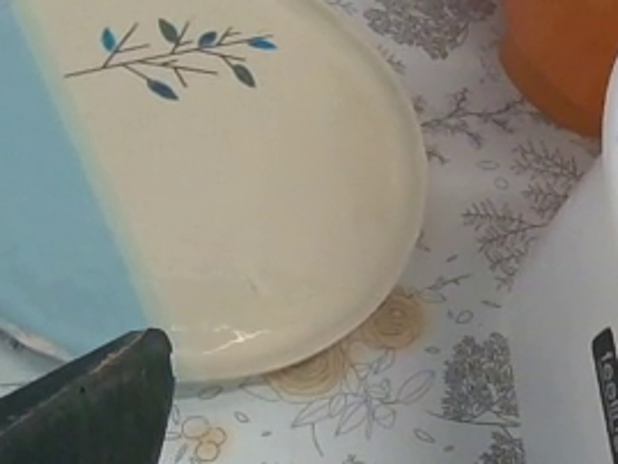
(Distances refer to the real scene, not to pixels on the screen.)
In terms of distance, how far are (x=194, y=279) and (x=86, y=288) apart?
0.039 meters

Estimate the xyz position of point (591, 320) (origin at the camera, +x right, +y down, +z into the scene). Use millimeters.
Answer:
(92, 29, 284)

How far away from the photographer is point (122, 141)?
0.378 m

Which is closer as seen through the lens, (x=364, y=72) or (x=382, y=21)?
(x=364, y=72)

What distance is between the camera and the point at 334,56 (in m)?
0.422

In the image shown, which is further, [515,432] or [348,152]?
[348,152]

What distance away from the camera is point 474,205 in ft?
1.353

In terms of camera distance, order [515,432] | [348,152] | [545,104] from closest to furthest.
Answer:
[515,432] → [348,152] → [545,104]

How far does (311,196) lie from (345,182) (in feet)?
0.056

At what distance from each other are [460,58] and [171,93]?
149 mm

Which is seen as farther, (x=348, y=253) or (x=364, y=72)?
(x=364, y=72)

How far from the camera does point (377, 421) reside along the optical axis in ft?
1.163

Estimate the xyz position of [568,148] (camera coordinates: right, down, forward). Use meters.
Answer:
(0.131, -0.042, 0.441)

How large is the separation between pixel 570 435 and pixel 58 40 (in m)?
0.261

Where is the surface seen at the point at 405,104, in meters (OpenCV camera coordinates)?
(0.045, -0.058, 0.410)

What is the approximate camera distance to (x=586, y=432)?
286 mm

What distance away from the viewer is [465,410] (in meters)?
0.364

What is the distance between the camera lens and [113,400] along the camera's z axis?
13.0 centimetres

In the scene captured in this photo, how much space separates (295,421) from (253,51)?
0.168 m

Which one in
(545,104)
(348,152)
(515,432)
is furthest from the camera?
(545,104)

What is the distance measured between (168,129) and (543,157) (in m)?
0.179

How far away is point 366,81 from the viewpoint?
1.373ft

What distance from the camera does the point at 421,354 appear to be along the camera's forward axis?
0.371 m
